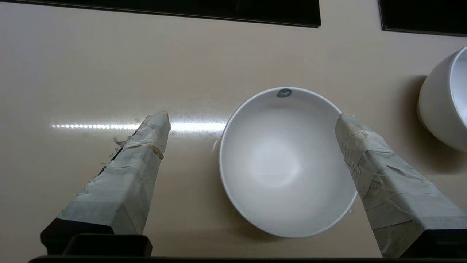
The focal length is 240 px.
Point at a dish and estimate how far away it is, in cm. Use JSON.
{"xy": [284, 164], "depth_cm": 23.1}
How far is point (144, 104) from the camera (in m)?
0.233
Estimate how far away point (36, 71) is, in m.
0.220
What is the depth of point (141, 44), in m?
0.243
